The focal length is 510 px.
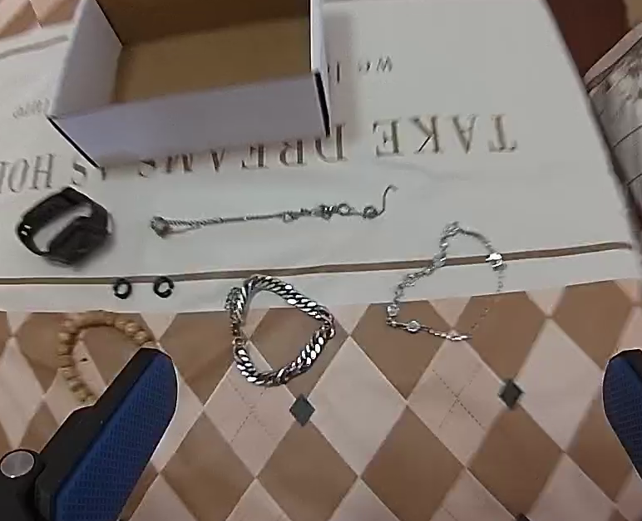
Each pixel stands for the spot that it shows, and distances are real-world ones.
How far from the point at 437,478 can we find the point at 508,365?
0.079m

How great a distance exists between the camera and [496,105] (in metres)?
0.336

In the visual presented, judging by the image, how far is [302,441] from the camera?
0.288 metres

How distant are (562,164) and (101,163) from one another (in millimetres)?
330

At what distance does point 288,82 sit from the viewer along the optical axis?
0.918 ft

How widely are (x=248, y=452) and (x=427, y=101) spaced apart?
0.260 metres

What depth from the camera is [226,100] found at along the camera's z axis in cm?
29.0

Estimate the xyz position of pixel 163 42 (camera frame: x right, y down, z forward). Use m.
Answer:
(-0.136, -0.176, 0.385)

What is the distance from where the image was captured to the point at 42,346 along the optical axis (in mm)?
323

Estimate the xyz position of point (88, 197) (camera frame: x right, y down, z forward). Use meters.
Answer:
(-0.161, -0.039, 0.325)

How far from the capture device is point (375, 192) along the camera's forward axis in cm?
32.7

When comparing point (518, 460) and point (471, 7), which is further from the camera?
point (471, 7)

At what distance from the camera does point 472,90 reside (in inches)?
13.45

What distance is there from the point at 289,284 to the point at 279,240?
30 millimetres

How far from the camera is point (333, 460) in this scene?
28.3 cm

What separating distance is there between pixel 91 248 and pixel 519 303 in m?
0.285

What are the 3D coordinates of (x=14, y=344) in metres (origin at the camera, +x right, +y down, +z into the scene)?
(-0.227, 0.066, 0.326)

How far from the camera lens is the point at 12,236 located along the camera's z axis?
35.2cm

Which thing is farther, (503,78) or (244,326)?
(503,78)

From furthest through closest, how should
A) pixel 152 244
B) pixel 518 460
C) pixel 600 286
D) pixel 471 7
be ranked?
pixel 471 7
pixel 152 244
pixel 600 286
pixel 518 460

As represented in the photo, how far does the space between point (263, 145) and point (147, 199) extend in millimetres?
90

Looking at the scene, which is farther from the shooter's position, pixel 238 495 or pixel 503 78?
pixel 503 78

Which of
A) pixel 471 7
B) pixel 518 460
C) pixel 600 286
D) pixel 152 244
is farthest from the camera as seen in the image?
pixel 471 7
